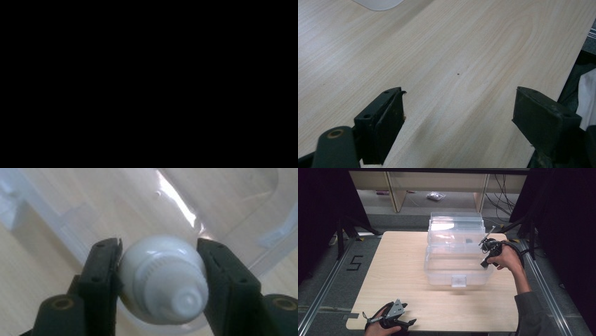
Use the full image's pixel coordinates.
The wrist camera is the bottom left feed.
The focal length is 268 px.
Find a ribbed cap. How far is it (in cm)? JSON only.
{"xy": [162, 279], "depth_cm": 7.6}
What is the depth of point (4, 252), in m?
0.249
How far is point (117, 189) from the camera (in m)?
0.251
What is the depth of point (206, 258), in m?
0.094
